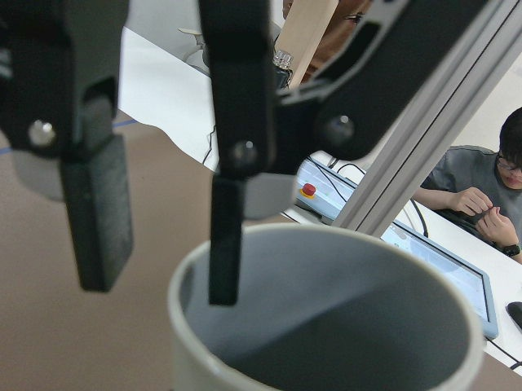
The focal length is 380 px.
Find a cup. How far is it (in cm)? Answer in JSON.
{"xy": [338, 309], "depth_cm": 14.9}
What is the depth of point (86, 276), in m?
0.110
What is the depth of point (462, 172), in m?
1.271
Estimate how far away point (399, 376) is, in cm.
13.0
